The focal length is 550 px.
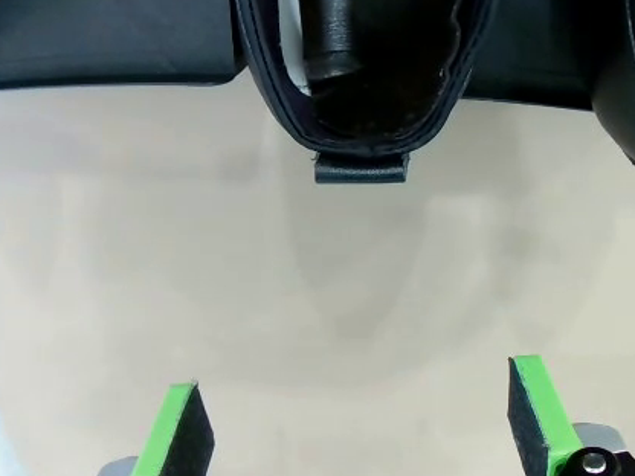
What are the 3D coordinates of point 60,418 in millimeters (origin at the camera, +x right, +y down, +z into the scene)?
(-210, 147, 402)

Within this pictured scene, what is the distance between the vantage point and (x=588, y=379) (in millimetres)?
332

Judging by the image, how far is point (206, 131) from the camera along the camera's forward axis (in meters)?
0.299

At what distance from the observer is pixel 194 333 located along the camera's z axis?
35.1 cm

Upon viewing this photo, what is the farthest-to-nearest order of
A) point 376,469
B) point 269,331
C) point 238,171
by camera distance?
point 376,469
point 269,331
point 238,171

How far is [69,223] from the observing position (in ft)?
1.088

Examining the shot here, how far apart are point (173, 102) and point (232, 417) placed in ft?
0.714

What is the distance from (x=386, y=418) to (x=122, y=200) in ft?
0.729

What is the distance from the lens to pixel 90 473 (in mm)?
425

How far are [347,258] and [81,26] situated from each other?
0.189 m

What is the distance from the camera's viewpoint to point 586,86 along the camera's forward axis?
204 mm

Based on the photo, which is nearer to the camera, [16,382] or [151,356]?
[151,356]

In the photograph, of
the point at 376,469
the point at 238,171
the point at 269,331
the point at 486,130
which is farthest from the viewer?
the point at 376,469

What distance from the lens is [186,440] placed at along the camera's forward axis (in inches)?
4.71

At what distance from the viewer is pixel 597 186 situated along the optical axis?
28.4cm

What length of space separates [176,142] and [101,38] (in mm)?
90

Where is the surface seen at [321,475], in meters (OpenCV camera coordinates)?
(0.001, 0.177, 0.388)

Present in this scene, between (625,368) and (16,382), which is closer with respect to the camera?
(625,368)

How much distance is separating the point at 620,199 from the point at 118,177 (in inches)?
11.57

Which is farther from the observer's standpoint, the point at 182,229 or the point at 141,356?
the point at 141,356

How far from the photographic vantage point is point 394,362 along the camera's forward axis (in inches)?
13.47

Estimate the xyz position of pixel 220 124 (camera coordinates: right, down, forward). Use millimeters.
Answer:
(-53, -62, 296)

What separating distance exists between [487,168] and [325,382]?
17.1 centimetres
